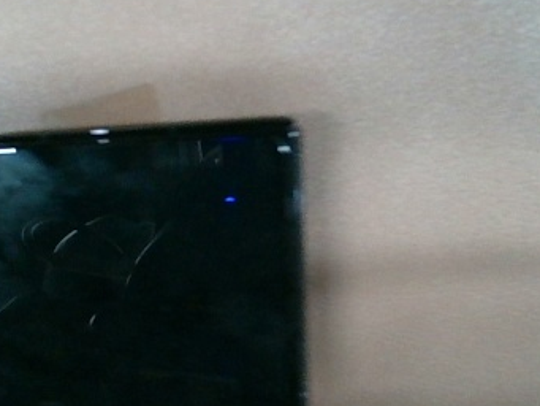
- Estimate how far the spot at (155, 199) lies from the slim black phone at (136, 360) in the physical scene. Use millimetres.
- It comes to 34 millimetres.
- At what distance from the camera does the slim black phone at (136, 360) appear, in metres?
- 0.119 metres from the camera.
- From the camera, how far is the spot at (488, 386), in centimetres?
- Its depth is about 13.4 centimetres.
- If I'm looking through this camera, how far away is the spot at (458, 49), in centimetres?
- That's 11.9 centimetres.
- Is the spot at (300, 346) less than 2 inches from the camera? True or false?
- false
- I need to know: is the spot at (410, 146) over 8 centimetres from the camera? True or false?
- true
